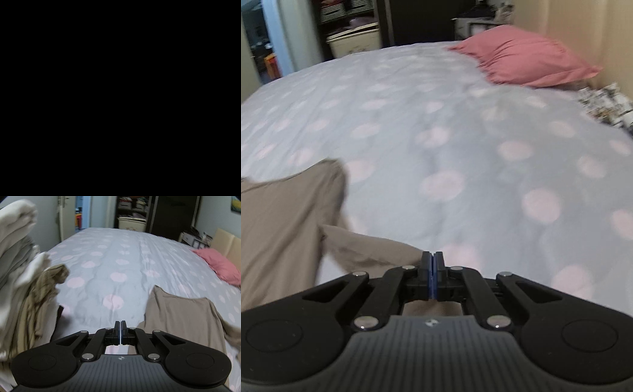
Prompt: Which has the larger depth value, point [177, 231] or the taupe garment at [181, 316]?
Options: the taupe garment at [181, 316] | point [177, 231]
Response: point [177, 231]

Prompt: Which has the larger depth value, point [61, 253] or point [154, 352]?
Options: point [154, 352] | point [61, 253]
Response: point [61, 253]

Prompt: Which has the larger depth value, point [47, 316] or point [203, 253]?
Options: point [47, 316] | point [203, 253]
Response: point [203, 253]

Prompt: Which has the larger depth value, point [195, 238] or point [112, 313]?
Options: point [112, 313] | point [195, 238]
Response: point [195, 238]

